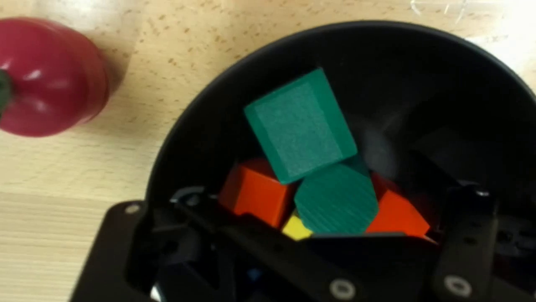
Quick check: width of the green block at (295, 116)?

About 1.4in.

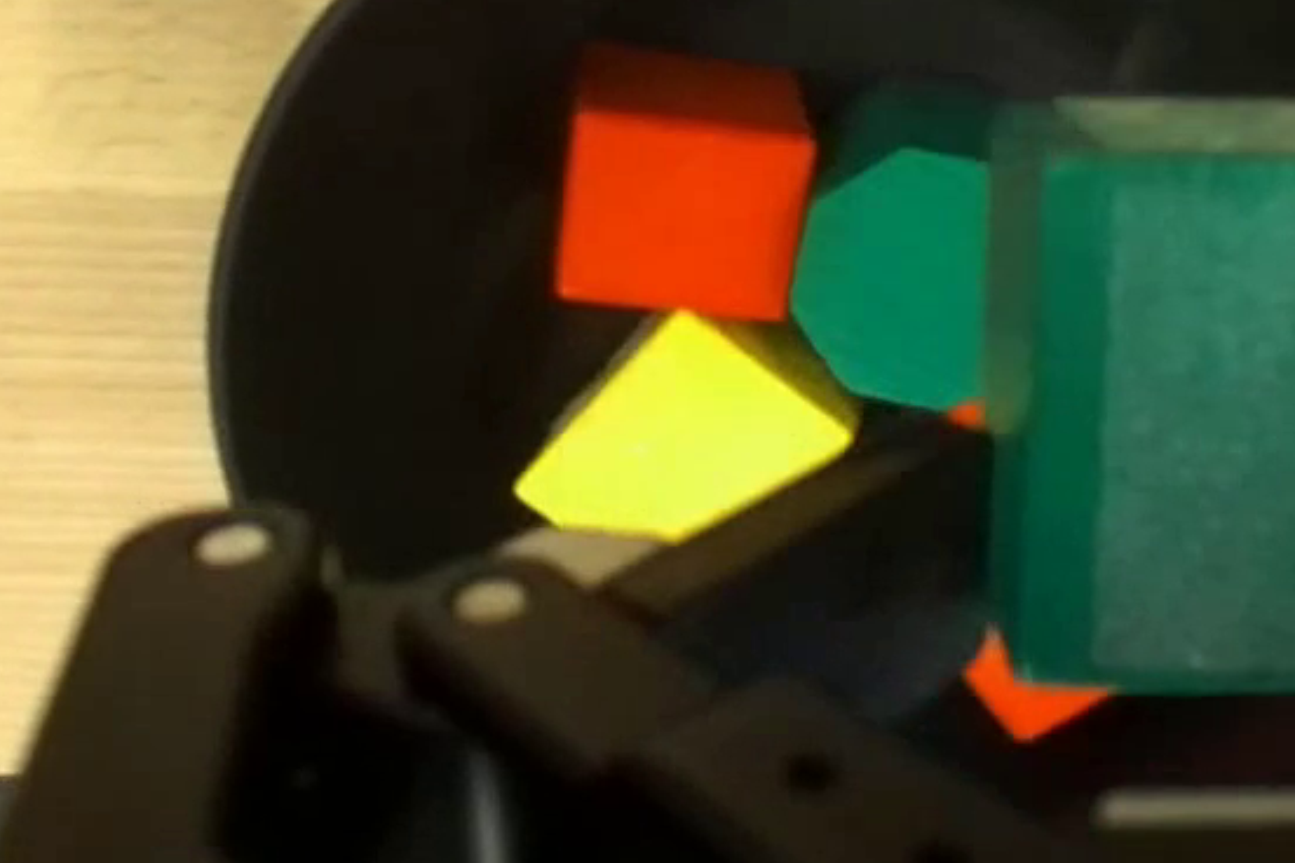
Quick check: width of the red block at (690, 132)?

About 1.3in.

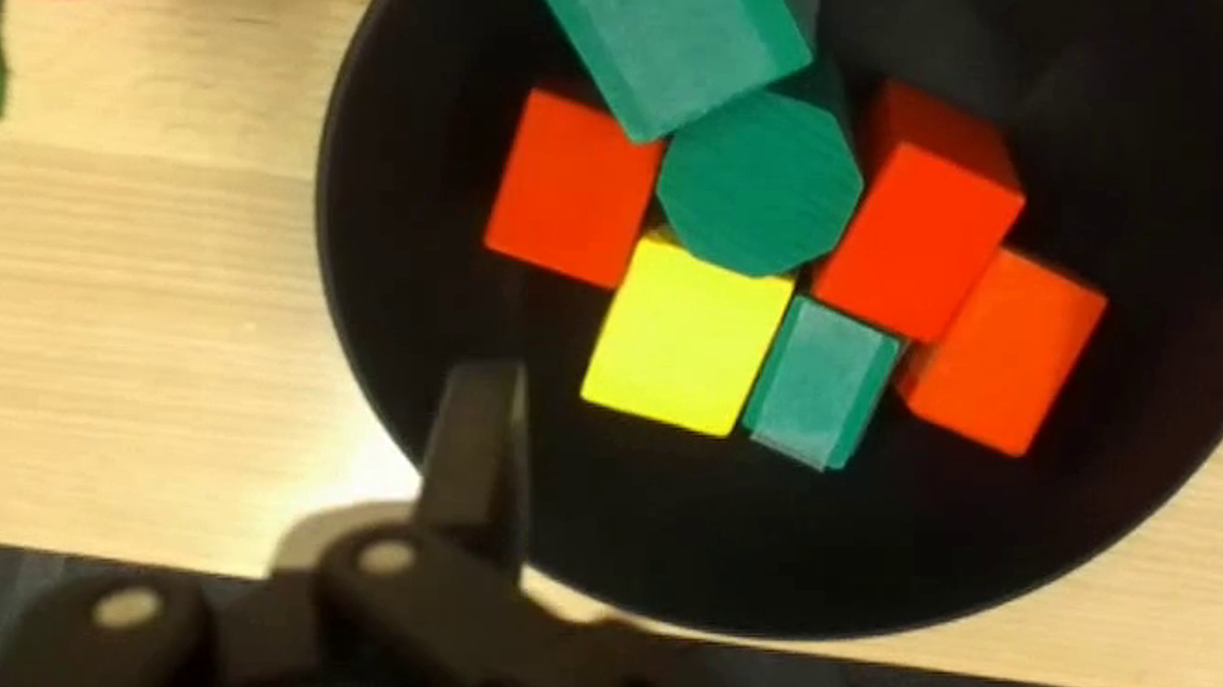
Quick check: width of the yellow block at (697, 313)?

About 1.3in.

